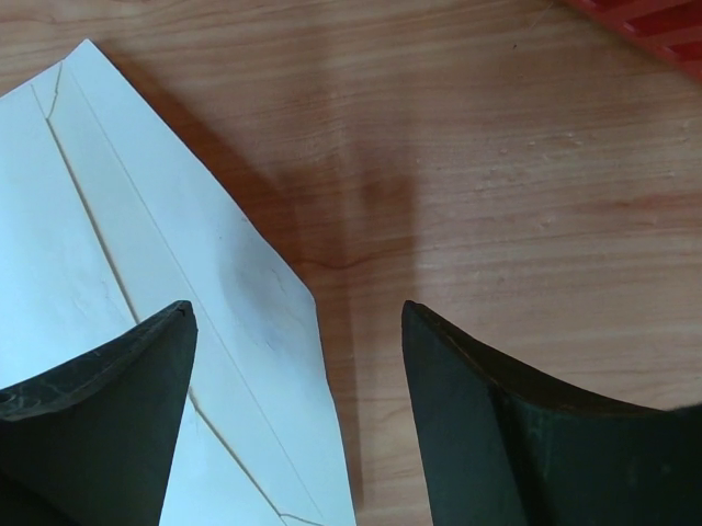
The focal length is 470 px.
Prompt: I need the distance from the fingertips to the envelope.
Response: 4.1 in.

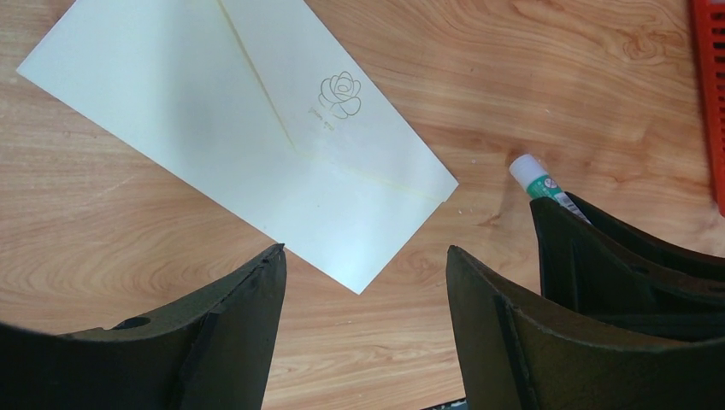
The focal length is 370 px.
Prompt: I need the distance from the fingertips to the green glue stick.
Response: 6.7 in.

